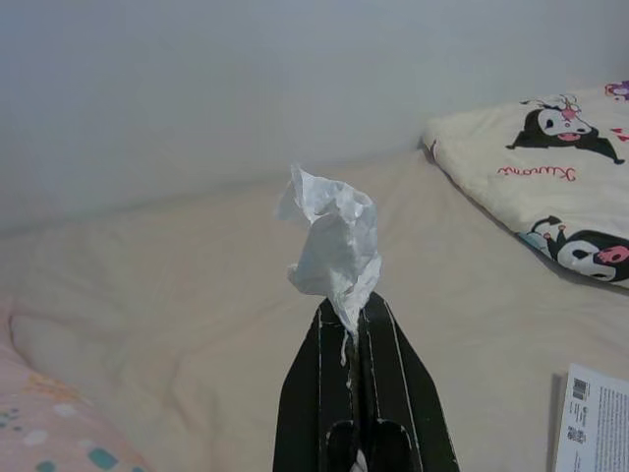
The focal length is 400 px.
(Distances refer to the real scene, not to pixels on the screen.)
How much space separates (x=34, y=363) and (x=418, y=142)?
0.840m

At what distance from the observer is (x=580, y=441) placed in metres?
0.426

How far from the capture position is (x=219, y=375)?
531 mm

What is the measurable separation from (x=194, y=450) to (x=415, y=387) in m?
0.468

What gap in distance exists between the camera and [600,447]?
0.418m

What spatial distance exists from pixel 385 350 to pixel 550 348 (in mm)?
550

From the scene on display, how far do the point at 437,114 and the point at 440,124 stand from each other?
28 millimetres

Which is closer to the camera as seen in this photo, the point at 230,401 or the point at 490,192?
the point at 230,401

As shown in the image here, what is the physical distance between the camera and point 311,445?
0.217ft

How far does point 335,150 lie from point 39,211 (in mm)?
618

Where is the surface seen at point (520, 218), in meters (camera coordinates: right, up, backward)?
(0.349, 0.028, -0.693)

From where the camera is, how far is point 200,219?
803 millimetres

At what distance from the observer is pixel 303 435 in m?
0.068

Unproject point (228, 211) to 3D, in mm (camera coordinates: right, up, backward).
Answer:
(-181, 47, -817)

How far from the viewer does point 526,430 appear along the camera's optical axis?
0.449 meters

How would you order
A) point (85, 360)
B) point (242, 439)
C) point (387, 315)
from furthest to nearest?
1. point (85, 360)
2. point (242, 439)
3. point (387, 315)

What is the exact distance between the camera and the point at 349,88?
830mm

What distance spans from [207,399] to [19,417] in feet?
0.632

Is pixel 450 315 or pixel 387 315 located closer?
pixel 387 315

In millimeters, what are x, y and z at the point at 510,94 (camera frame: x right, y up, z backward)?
(459, 334, -955)

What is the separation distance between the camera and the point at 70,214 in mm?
815

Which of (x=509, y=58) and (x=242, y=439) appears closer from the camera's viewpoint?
(x=242, y=439)

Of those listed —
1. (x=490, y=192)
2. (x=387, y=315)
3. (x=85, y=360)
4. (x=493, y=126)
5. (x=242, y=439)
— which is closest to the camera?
(x=387, y=315)
